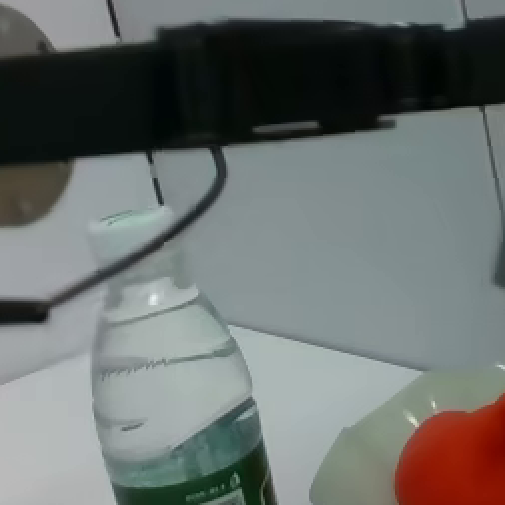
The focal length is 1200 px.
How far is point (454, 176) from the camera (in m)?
0.671
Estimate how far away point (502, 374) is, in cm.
57.6
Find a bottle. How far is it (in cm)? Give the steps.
Location: (176, 418)
Opposite edges: (111, 481), (264, 445)
Size in the image = sqrt((264 - 111)^2 + (481 - 445)^2) = 157 px
Actual size ≈ 5.8 cm
Distance from the camera = focal length * actual size / size in the image = 1200 * 5.8 / 157 = 44.3 cm
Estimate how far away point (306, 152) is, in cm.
78.1
